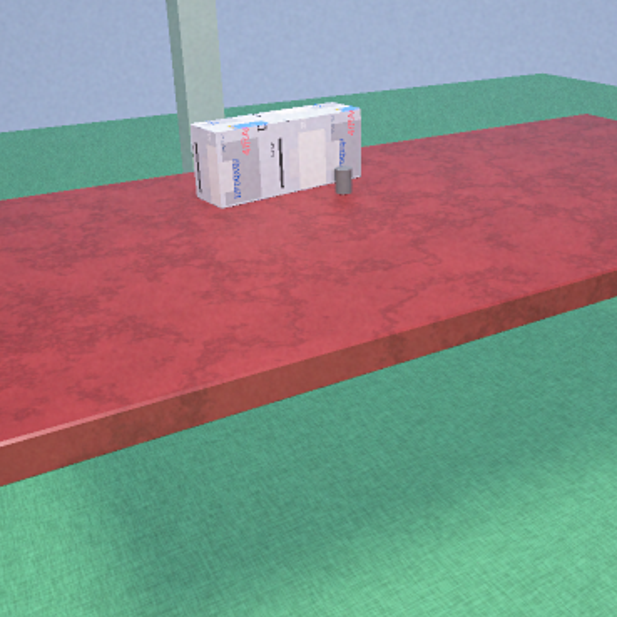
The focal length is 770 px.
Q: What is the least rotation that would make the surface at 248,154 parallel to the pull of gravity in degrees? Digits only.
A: 0
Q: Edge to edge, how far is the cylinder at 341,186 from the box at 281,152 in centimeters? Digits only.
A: 2.7
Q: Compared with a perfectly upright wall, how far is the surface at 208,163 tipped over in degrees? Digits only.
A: 0
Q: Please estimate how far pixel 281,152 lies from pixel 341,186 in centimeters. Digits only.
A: 7.9
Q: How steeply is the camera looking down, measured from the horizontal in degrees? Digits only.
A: 25
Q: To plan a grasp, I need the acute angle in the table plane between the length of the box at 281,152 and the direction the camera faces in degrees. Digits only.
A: 56
